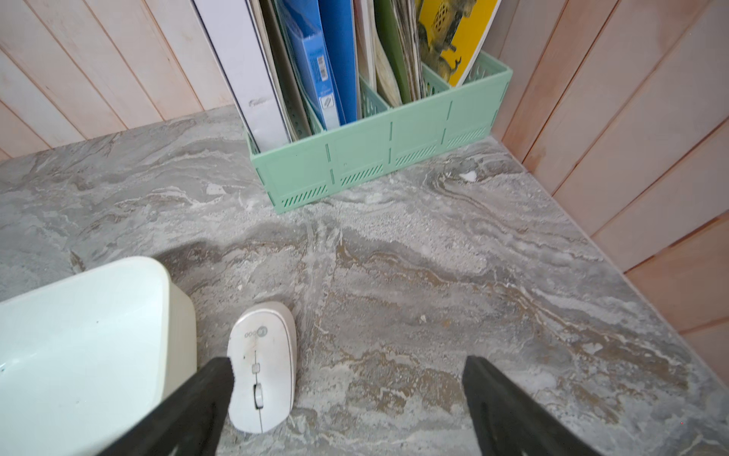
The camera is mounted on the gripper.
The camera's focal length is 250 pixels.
**Do we move right or left to line up with the mint-green file holder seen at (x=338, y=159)?**
Left

**Give the straight-line distance between the white mouse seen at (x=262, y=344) and the tool tip.**
158 millimetres

**How far is the mint-green file holder displaced vertically from the end effector's aim, in the end effector frame?**
Up 17 millimetres

